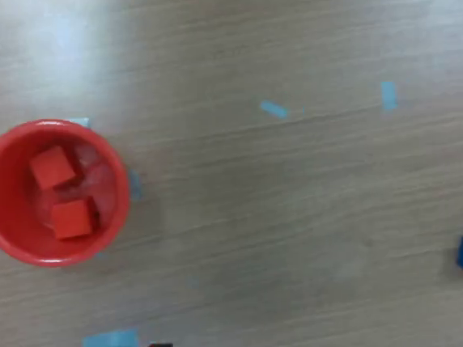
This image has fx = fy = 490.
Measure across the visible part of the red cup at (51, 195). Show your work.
Real span ~ 9.2 cm
Edge pixels: (51, 120), (51, 266)
Apparent span = 266 - 120 = 146 px
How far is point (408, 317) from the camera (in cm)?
42.6
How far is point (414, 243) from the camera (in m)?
0.417
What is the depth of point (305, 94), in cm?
39.4
